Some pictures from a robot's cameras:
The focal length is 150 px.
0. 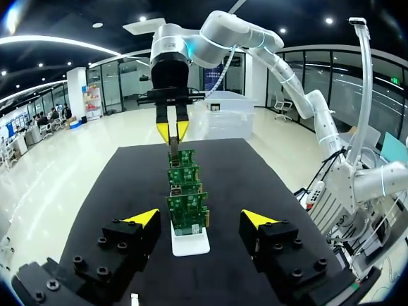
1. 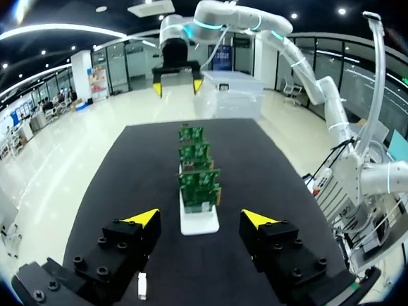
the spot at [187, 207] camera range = 27.0 cm
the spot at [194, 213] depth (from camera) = 31.4 cm
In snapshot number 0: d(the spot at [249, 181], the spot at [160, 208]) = 30.0 cm
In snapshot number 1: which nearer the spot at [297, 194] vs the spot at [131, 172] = The spot at [297, 194]
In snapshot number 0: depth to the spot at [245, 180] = 48.7 cm
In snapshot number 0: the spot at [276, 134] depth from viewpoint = 305.0 cm
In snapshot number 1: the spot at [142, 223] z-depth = 7.9 cm
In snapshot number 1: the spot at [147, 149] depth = 52.9 cm
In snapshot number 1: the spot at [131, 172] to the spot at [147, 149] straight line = 12.4 cm
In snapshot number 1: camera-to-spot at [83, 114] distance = 347.0 cm
